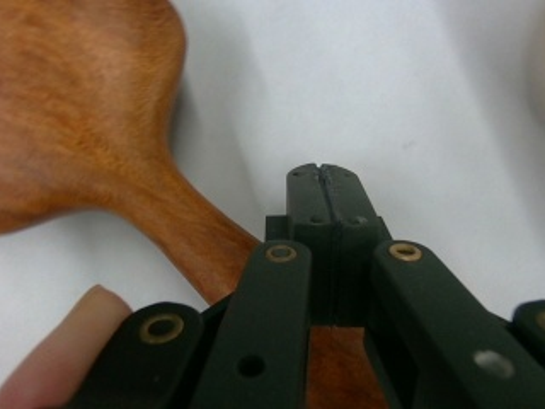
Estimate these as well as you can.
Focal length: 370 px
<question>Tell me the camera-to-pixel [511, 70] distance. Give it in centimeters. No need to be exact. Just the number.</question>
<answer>12</answer>
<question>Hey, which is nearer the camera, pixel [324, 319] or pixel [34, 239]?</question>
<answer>pixel [324, 319]</answer>
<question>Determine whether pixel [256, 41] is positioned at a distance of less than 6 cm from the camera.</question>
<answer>Nope</answer>
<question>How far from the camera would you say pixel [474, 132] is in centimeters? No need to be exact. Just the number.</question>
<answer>12</answer>
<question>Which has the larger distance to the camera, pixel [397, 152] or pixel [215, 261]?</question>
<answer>pixel [397, 152]</answer>
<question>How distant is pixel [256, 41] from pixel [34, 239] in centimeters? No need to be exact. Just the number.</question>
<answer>10</answer>
